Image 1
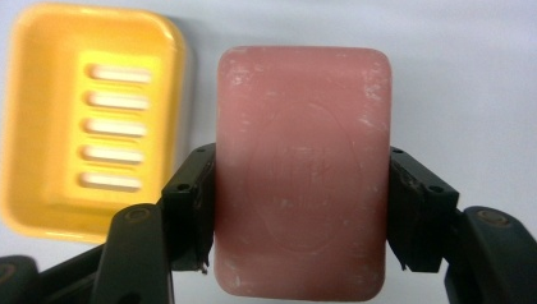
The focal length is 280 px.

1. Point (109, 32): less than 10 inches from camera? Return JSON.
{"result": true}
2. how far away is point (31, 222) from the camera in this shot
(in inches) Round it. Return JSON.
{"result_in": 6}
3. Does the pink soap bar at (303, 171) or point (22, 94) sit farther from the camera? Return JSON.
{"result": "point (22, 94)"}
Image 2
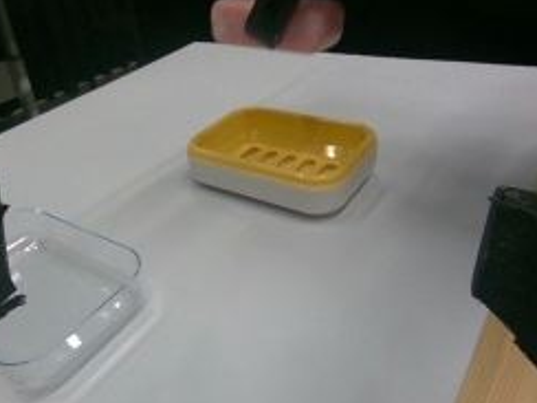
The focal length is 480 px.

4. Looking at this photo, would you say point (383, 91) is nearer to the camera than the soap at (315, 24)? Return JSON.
{"result": false}
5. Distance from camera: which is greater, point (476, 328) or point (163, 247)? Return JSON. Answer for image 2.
{"result": "point (163, 247)"}
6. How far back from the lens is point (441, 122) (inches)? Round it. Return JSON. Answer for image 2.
{"result_in": 18}
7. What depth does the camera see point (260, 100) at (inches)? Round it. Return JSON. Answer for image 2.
{"result_in": 21}
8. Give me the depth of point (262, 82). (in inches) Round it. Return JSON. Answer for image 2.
{"result_in": 23}
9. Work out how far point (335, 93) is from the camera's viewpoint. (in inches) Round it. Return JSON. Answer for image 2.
{"result_in": 21}
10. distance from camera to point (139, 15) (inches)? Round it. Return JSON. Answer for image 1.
{"result_in": 6}
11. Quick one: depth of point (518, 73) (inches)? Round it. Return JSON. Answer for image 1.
{"result_in": 7}
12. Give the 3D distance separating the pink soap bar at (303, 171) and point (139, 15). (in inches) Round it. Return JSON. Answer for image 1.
{"result_in": 5}
